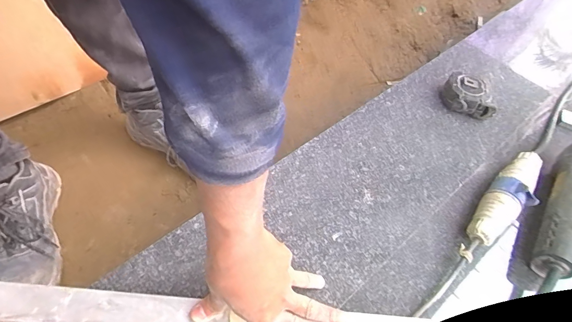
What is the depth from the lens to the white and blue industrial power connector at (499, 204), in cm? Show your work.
Opposite edges: (466, 234), (542, 162)
Real size parallel to the image plane ~ 15.8 cm
Size in the image = sqrt((542 - 466)**2 + (234 - 162)**2) = 105 px
Focal length ~ 340 px
Distance = focal length * real size / size in the image = 340 * 15.8 / 105 = 51.2 cm
